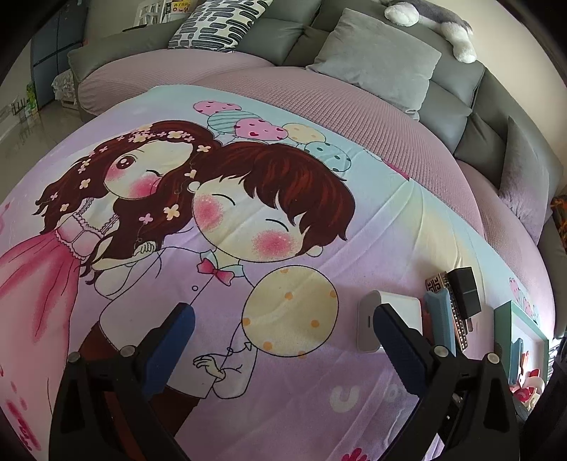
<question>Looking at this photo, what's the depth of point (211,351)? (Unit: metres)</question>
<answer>0.111 m.</answer>
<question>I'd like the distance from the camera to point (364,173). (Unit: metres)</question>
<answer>0.235 m.</answer>
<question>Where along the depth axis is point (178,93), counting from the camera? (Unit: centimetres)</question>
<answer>26.3 cm.</answer>
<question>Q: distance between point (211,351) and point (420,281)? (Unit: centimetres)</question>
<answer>18.1 cm.</answer>
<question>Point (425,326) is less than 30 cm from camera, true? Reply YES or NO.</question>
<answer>YES.</answer>
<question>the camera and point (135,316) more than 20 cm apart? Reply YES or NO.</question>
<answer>NO.</answer>
